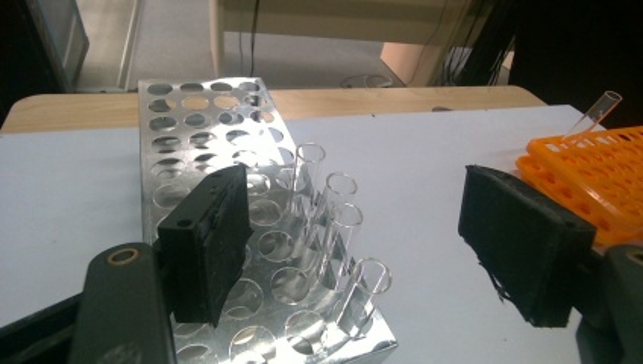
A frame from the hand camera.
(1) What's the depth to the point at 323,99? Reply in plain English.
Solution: The camera is 47.7 cm from the point at 323,99.
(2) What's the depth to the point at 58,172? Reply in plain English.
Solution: The camera is 27.6 cm from the point at 58,172.
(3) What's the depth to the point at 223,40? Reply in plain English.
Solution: The camera is 145.4 cm from the point at 223,40.
